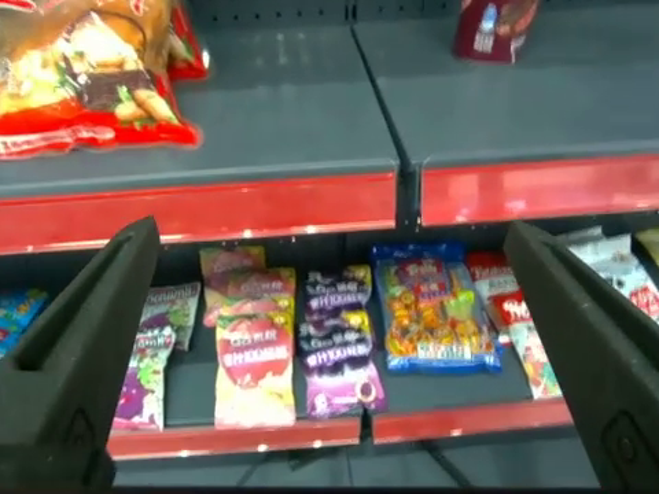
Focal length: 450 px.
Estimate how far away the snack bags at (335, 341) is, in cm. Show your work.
True span: about 10.9 cm
Edges: (298, 345), (372, 338)
Apparent span = sqrt((372 - 298)^2 + (345 - 338)^2) = 74 px
Distance from the camera = focal length * true span / apparent span = 450 * 10.9 / 74 = 66.3 cm
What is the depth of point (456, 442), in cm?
94.4
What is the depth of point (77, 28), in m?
0.328
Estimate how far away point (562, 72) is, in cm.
42.1
